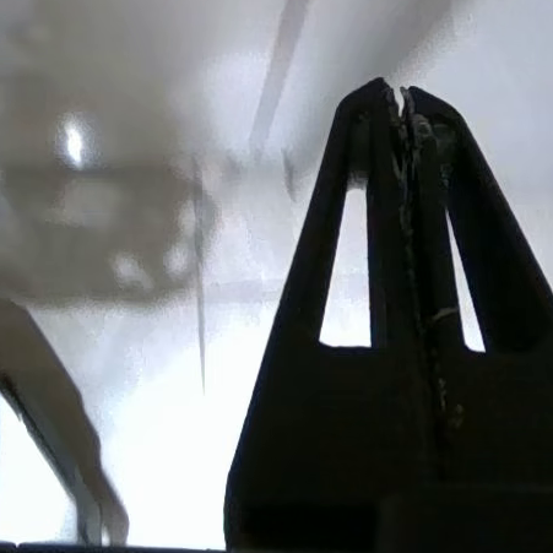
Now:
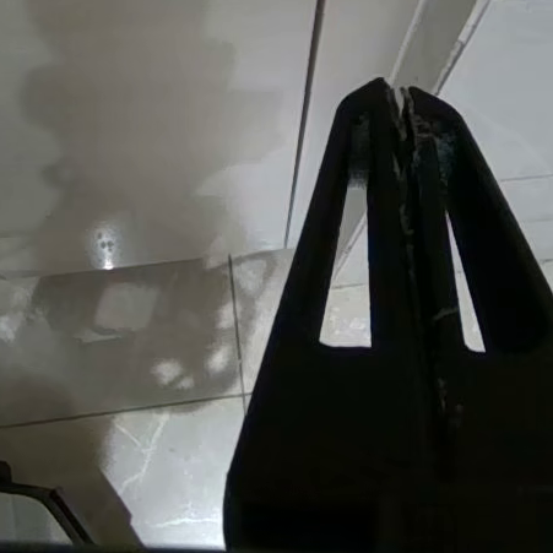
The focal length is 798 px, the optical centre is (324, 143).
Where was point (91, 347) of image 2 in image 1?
[53, 233]
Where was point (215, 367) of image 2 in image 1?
[174, 264]
